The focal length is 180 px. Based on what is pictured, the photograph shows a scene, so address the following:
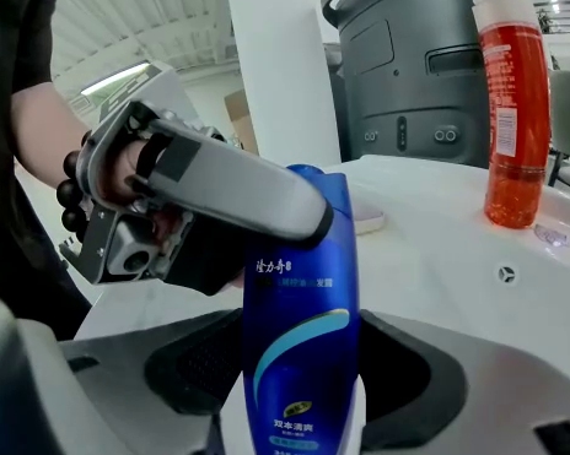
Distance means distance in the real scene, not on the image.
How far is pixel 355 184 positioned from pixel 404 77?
309mm

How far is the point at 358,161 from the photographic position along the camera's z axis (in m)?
0.384

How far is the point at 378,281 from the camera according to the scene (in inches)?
7.46

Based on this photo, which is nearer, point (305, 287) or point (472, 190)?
point (305, 287)

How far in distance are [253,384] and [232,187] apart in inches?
3.41

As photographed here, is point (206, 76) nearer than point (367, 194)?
No

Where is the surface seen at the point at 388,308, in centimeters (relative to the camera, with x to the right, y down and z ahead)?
(11.9, 9.6, 18.7)

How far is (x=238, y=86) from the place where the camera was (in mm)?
3188

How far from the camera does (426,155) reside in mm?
346

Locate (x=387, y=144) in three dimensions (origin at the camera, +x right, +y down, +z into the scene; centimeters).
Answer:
(28.0, -23.2, 44.1)

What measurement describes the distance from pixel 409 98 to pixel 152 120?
49.7cm

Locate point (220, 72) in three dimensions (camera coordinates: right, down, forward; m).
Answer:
(-1.316, -2.976, 2.919)

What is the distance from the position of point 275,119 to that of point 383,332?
0.587m

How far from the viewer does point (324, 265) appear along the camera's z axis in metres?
0.074

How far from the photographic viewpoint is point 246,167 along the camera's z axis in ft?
0.216

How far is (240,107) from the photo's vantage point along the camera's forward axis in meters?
1.361

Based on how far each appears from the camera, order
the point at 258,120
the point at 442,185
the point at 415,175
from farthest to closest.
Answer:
1. the point at 258,120
2. the point at 415,175
3. the point at 442,185

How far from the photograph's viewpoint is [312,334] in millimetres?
68

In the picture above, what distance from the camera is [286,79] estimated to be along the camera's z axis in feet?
1.508

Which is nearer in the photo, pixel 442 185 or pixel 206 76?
pixel 442 185

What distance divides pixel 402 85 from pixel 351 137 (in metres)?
0.255

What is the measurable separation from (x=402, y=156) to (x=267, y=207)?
0.496m

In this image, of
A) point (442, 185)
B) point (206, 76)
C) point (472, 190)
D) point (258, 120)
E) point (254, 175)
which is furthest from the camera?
point (206, 76)
